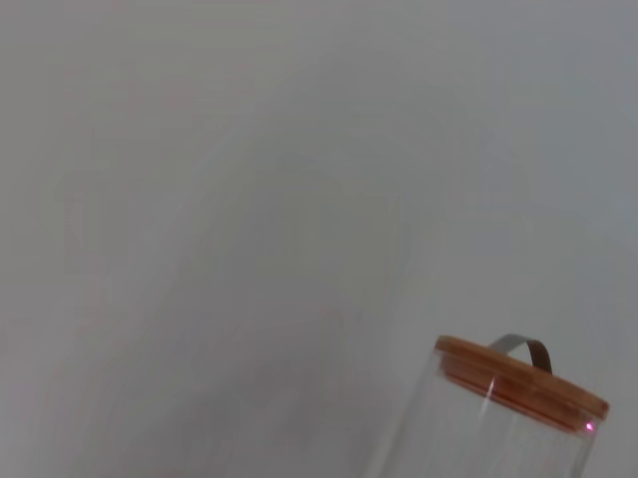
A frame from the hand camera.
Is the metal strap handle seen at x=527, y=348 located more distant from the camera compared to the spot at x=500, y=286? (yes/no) no
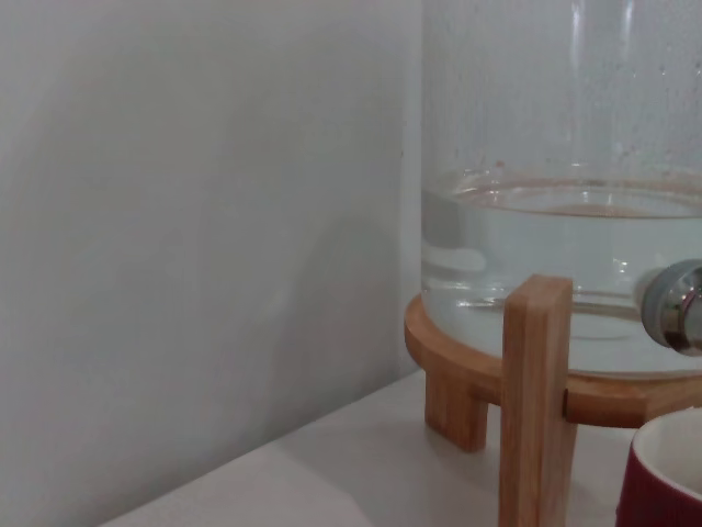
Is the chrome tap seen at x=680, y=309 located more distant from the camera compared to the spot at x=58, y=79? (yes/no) no
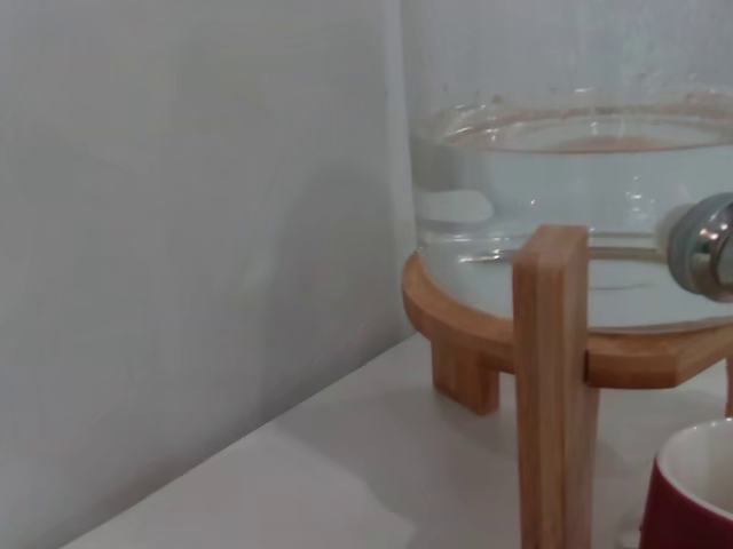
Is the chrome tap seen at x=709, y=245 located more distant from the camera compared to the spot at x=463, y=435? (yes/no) no
